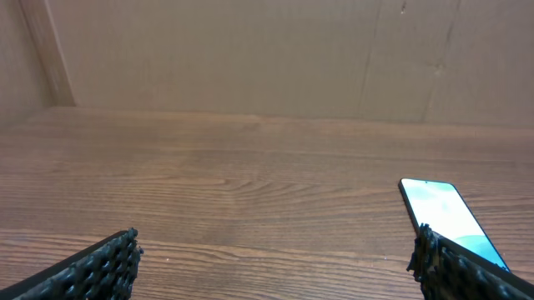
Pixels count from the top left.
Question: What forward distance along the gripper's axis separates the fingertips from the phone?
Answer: 0.216 meters

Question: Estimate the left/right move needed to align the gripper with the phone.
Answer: right 0.223 meters

